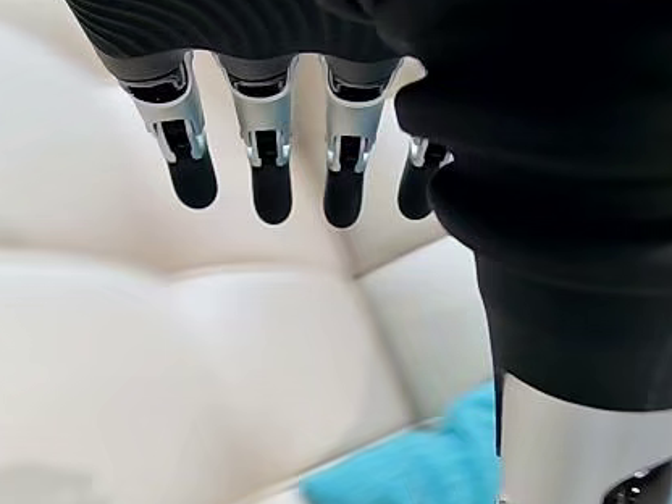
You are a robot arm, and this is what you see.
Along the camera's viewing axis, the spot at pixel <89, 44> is 45.2 cm out.
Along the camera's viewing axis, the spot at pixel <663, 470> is 7.2 cm out.
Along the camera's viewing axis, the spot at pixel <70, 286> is 31.4 cm out.
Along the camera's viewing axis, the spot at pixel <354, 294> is 60.3 cm out.
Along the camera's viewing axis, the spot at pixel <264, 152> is 17.3 cm out.
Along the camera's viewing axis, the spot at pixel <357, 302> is 59.9 cm out.
